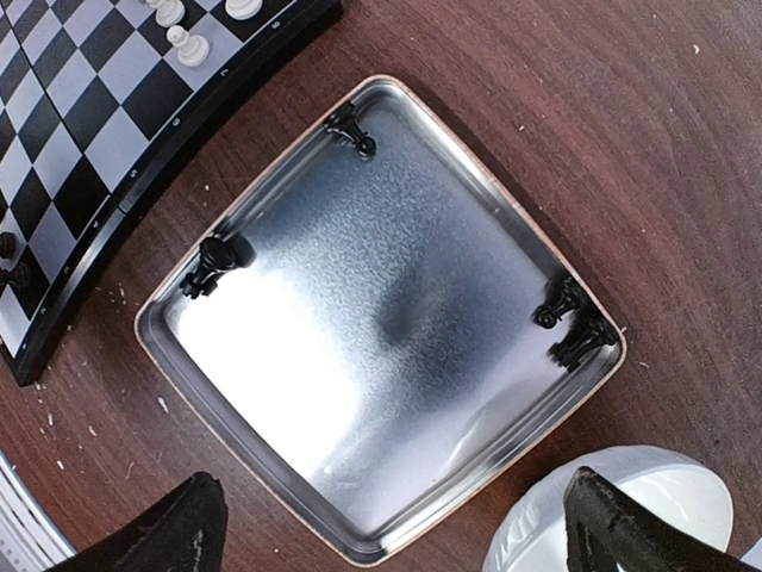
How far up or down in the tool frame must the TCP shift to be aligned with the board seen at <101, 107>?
10.6 cm up
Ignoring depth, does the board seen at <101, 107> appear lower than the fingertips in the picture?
no
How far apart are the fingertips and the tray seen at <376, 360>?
8.7 cm
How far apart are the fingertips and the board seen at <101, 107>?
21.7 cm
